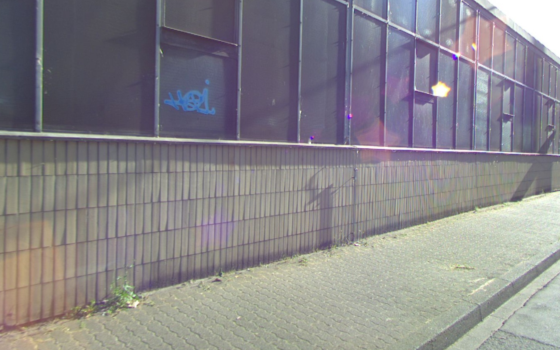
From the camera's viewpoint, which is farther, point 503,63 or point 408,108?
point 503,63

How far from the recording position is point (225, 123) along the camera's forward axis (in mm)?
4289

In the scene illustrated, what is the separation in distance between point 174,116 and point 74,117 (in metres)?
0.94

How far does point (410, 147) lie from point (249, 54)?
3.65 m

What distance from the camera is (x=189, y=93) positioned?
3918 millimetres

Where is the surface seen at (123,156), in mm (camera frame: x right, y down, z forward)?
(-1311, -149, 3389)

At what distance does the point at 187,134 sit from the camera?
3919mm

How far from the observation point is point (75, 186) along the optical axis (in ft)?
10.3

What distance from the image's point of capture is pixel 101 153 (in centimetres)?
325

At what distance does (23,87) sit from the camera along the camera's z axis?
2921mm

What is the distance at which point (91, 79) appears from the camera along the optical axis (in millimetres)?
3212

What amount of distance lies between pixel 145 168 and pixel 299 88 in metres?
2.28

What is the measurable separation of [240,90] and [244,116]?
0.28m

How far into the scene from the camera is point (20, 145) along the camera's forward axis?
2835 millimetres

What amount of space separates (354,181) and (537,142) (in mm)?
10235

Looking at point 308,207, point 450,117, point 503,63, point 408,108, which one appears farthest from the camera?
point 503,63

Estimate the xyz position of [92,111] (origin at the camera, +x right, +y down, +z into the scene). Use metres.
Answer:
(-1.54, -0.50, 3.28)

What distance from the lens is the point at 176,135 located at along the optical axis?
3.74 metres

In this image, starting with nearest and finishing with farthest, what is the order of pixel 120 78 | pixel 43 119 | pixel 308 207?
pixel 43 119 → pixel 120 78 → pixel 308 207

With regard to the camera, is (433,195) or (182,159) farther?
(433,195)

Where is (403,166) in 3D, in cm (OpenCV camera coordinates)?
(204, -13, 684)

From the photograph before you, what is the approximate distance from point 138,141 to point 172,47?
3.14 feet

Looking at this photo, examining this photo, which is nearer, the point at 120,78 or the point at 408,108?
the point at 120,78
